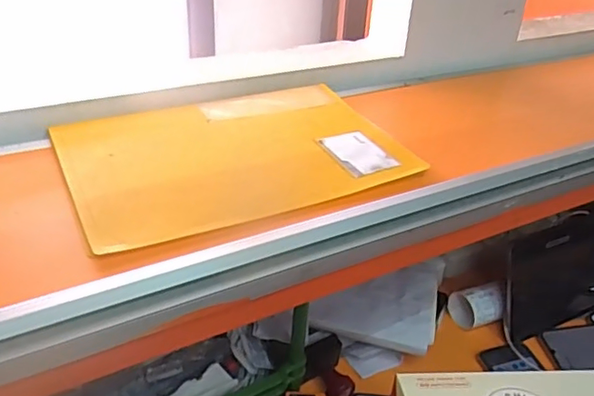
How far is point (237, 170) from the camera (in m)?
0.619
